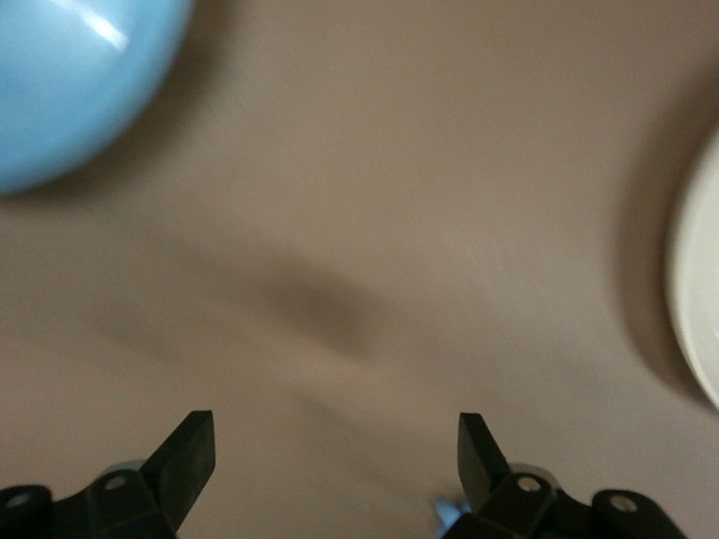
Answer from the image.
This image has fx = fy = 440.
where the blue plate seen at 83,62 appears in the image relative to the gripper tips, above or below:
above
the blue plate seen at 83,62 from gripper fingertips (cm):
17.8
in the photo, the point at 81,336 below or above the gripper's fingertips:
above
